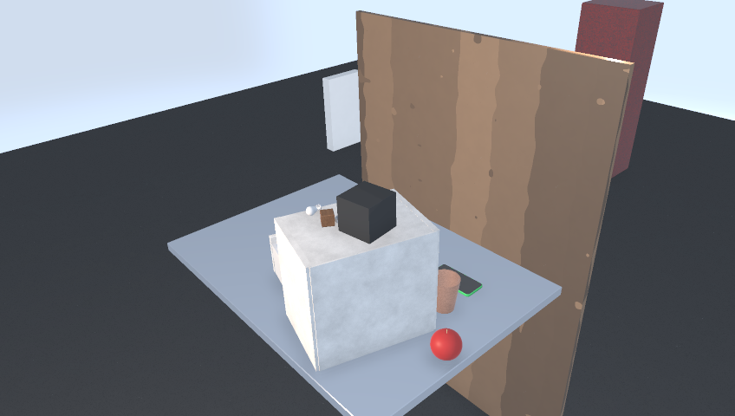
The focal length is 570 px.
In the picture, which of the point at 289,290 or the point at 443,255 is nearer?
the point at 289,290

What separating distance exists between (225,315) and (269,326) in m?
1.45

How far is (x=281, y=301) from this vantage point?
1.56 metres

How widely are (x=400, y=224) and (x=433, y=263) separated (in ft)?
0.39

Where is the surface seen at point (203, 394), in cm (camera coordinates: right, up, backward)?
(-69.0, -78.5, -238.8)

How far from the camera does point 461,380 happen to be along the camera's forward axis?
2.31 meters

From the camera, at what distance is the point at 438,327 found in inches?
57.10

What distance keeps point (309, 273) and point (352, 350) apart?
0.27m

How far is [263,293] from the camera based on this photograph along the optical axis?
1592 mm

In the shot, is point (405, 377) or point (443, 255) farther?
point (443, 255)

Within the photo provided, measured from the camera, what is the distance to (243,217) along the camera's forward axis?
1.97m

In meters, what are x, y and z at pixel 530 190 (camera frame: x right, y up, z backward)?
(0.490, 0.053, -1.703)

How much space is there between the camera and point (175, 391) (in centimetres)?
240.9

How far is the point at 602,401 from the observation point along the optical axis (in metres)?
2.29

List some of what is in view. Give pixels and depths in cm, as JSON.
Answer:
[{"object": "cup", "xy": [447, 293], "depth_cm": 144.9}, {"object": "block", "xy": [327, 217], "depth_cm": 131.2}, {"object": "box", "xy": [367, 211], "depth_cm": 121.7}]

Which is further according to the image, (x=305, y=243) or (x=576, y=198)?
(x=576, y=198)

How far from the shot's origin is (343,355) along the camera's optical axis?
134.2 cm

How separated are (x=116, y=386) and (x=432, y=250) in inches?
70.76
